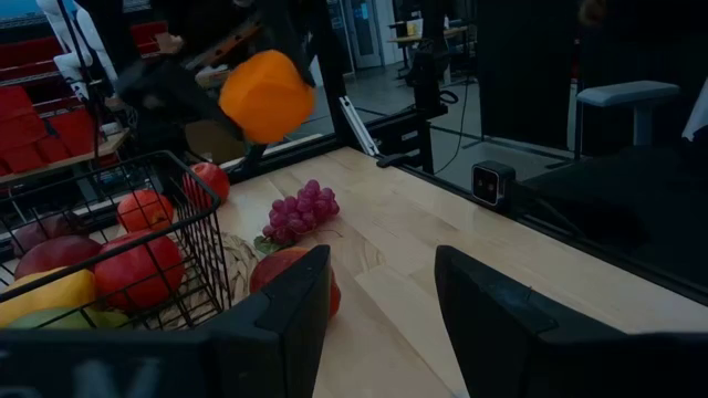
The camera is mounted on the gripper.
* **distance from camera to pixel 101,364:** 3.4 cm
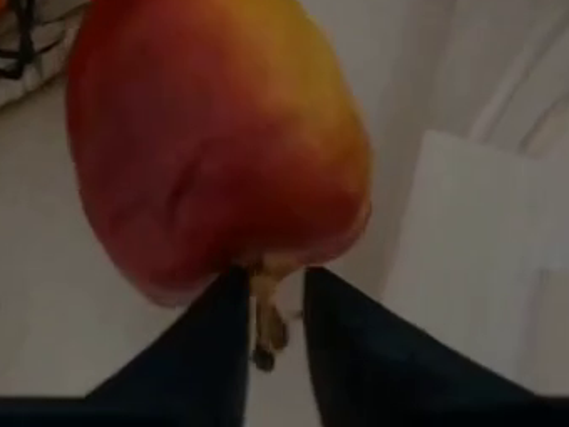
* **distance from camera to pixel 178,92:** 10.9 cm
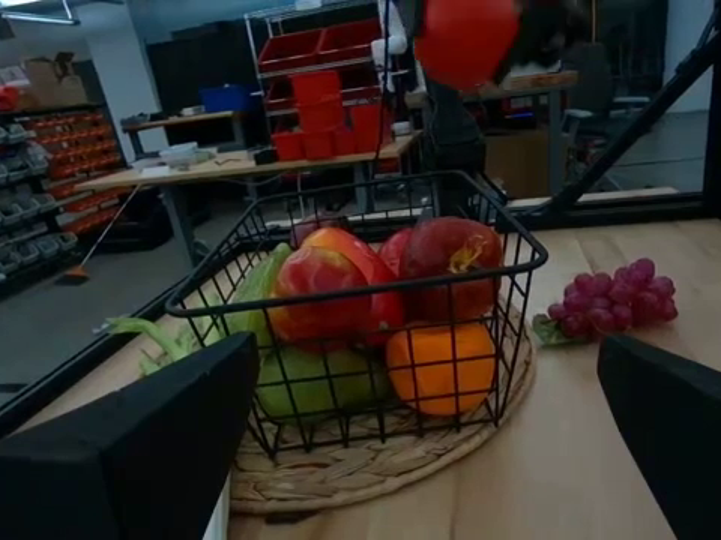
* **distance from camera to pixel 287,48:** 461.0 cm
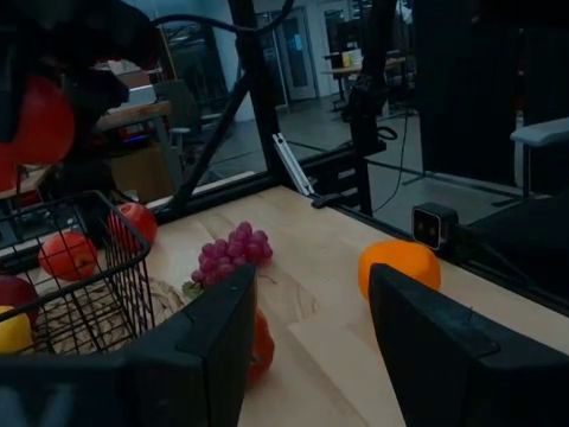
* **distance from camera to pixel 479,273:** 40.5 cm
